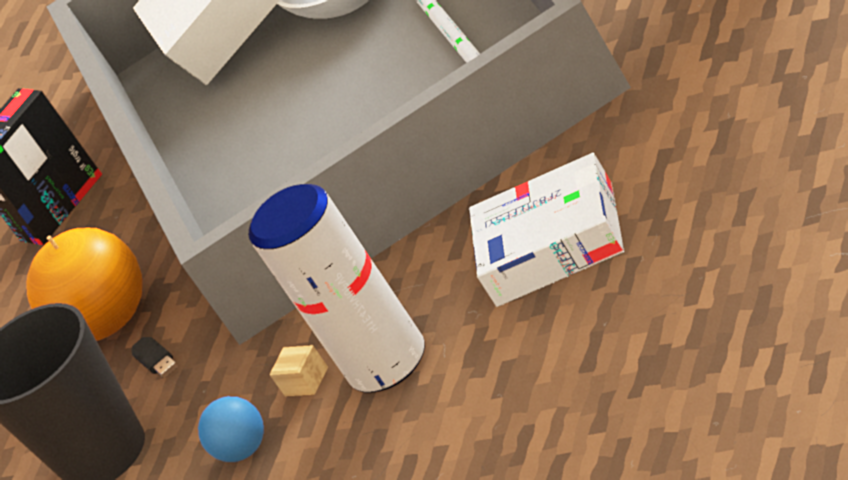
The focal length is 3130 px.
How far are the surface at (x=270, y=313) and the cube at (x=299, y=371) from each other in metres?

0.09

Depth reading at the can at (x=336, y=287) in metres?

1.85

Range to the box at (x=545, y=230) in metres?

1.89

